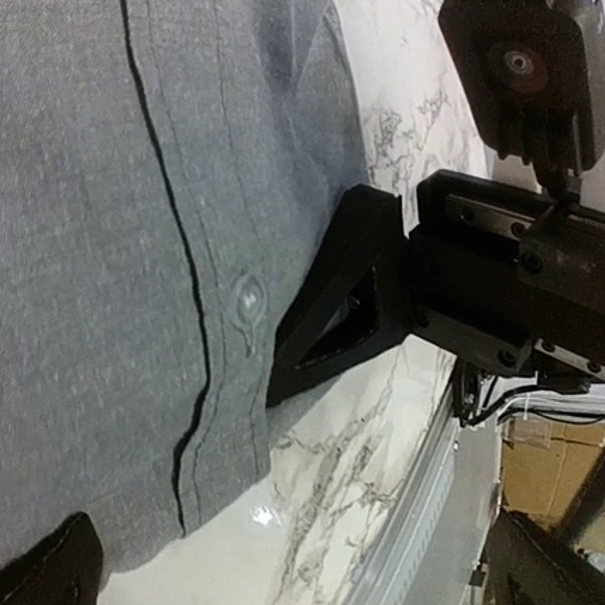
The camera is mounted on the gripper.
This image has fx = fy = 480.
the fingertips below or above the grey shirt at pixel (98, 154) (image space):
below
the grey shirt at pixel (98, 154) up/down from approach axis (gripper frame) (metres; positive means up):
0.077
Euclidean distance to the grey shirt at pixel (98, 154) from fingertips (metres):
0.093
